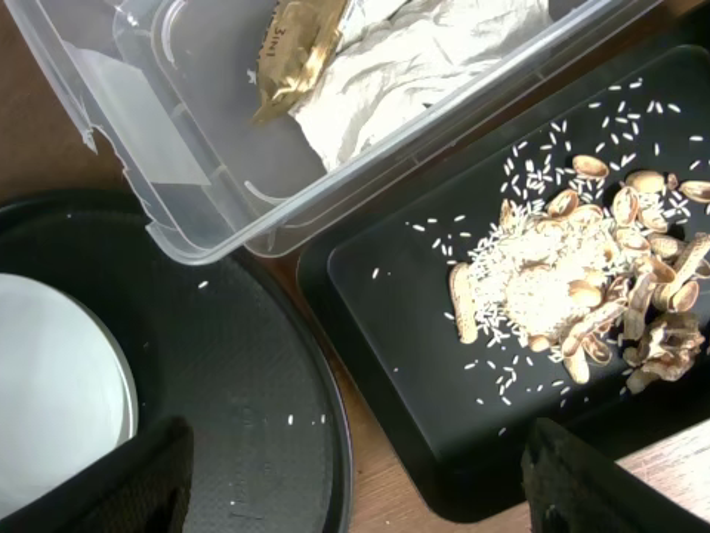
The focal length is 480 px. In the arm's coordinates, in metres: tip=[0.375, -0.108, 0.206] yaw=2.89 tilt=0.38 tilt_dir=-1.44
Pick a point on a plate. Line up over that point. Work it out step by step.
Plate: at (15, 391)
Going straight down, the gripper lands at: (405, 295)
Error right in the picture ≈ -0.284 m
Error up in the picture ≈ -0.080 m
Picture right, in the arm's axes = (cos(yaw), sin(yaw)) = (cos(2.89), sin(2.89)) = (-0.969, 0.249)
Picture up, in the arm's axes = (-sin(yaw), cos(yaw)) = (-0.249, -0.969)
Move = error right × picture right + error up × picture up = -0.284 × (-0.969, 0.249) + (-0.080) × (-0.249, -0.969) = (0.295, 0.007) m
New position = tip + move = (0.375, -0.108) + (0.295, 0.007) = (0.670, -0.101) m
Length of the move = √(0.295² + 0.007²) = 0.295 m
Lined up before moving (within 0.02 m)? 0.295 ≥ 0.02, so no
